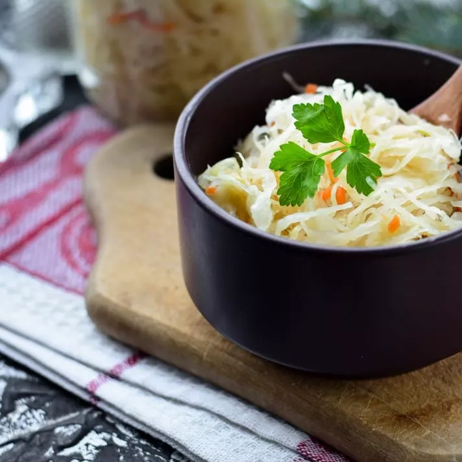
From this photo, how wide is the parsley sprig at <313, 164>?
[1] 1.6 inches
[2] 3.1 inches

[1]

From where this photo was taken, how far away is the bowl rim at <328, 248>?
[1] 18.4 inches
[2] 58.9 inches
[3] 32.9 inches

[1]

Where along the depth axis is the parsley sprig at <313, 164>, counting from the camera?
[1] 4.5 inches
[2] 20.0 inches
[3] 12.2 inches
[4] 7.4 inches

[2]

